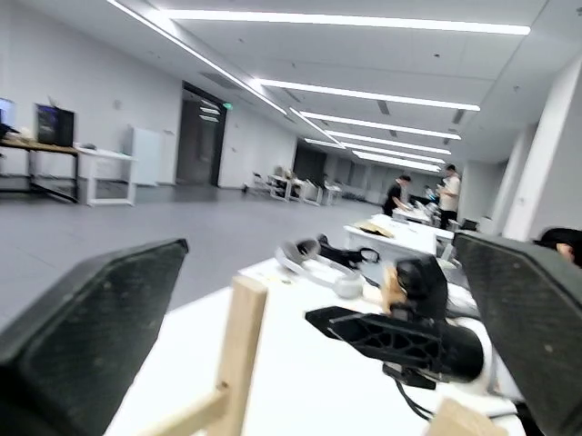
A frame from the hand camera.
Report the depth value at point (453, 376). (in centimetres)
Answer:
23.6 cm
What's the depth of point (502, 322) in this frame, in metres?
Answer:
0.073 m
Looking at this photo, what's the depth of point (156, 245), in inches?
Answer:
3.1 in
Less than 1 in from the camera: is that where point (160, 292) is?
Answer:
No
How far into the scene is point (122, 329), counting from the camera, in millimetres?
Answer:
65 mm
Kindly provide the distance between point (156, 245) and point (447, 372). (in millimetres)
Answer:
253 mm
